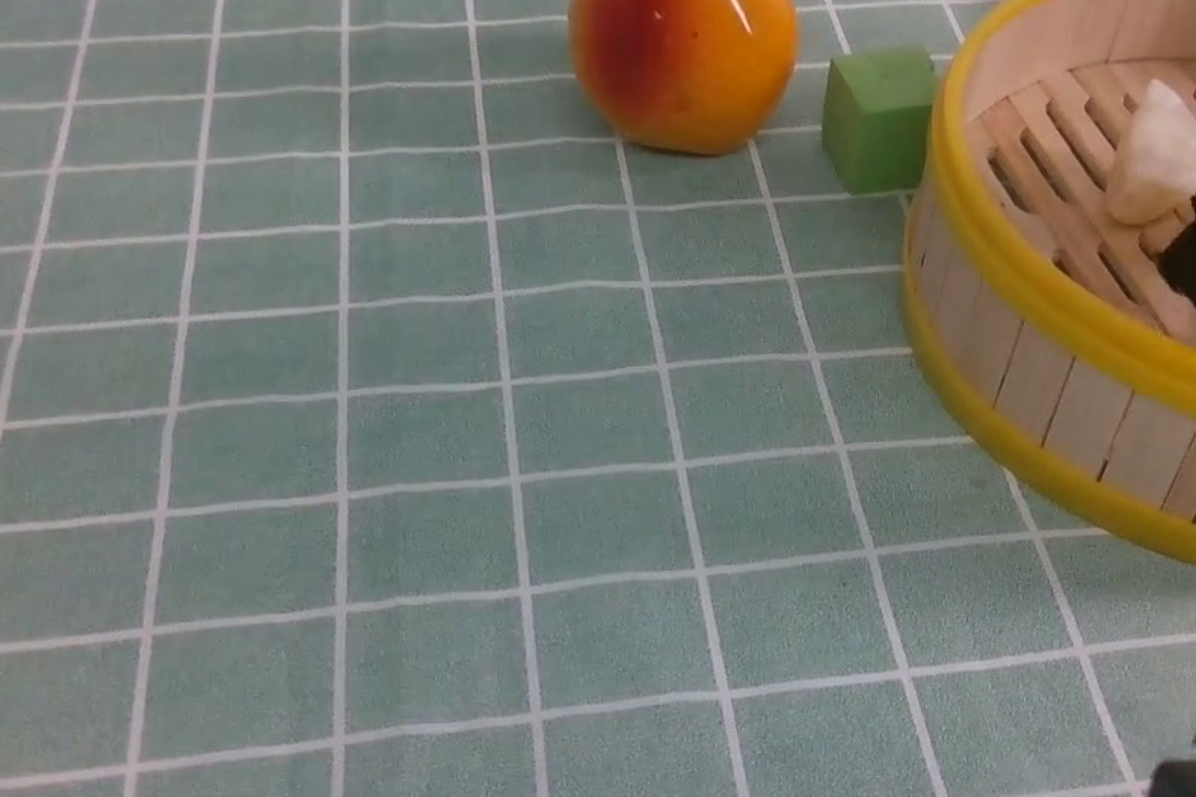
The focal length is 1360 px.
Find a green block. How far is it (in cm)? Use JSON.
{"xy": [881, 98], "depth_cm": 46.8}
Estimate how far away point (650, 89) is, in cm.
46.4
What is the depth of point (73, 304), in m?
0.44
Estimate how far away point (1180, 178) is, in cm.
42.3
